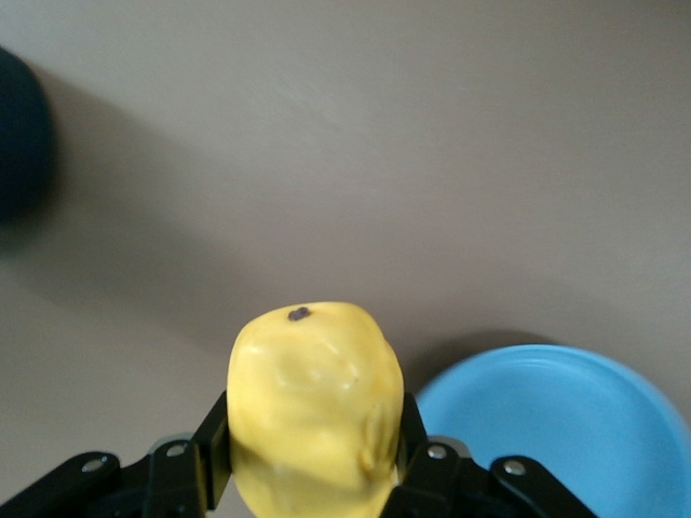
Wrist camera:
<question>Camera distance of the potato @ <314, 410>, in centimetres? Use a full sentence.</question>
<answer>Seen from the camera, the potato @ <314, 410> lies at a depth of 11.5 centimetres.</answer>
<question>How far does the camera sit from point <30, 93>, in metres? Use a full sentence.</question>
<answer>Point <30, 93> lies at roughly 0.337 metres from the camera.</answer>
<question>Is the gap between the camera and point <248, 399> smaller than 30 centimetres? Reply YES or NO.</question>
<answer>YES.</answer>
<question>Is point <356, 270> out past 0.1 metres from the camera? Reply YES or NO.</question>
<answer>YES.</answer>
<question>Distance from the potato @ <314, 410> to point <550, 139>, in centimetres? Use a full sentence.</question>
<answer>distance from point <550, 139> to the potato @ <314, 410> is roughly 26.3 centimetres</answer>
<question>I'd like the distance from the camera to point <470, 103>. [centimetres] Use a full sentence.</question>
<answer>The estimated depth of point <470, 103> from the camera is 29.7 centimetres.</answer>
